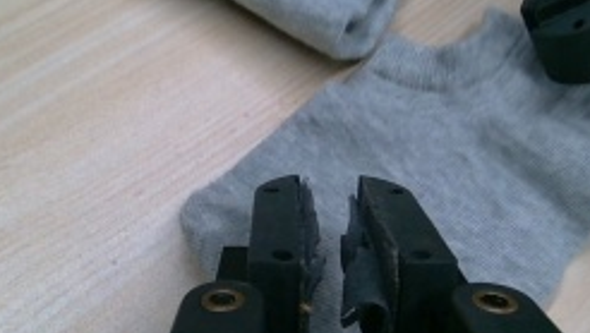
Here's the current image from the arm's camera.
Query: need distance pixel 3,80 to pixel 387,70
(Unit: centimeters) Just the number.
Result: 11.2
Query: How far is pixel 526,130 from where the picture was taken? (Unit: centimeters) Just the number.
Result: 15.3
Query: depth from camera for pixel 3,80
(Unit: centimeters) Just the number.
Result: 14.5
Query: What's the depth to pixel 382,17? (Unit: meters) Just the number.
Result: 0.169
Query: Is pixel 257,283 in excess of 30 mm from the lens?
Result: yes
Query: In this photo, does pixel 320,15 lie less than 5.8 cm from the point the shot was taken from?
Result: no
